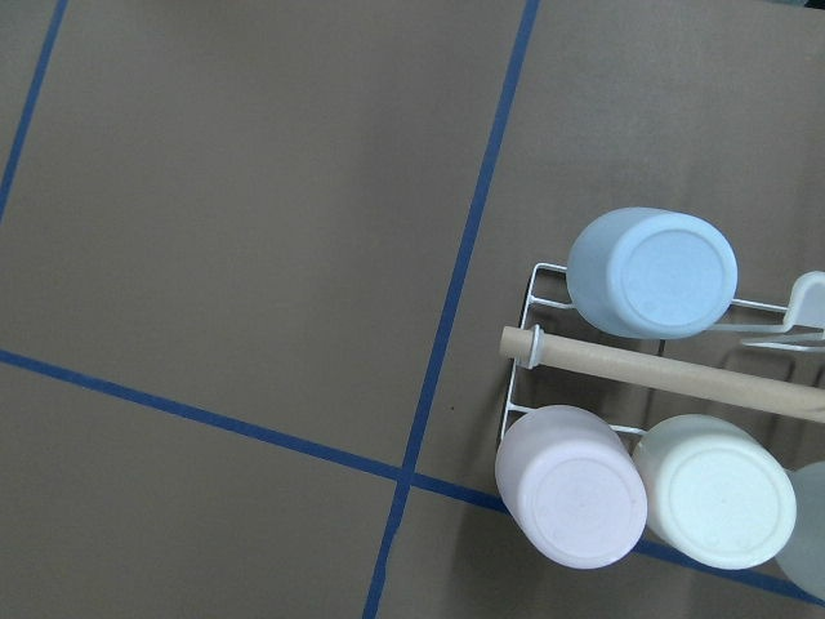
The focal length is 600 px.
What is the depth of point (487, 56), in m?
0.457
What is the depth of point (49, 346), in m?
0.486
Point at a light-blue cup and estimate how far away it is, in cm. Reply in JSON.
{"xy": [651, 271], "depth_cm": 26.9}
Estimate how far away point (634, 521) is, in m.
0.259
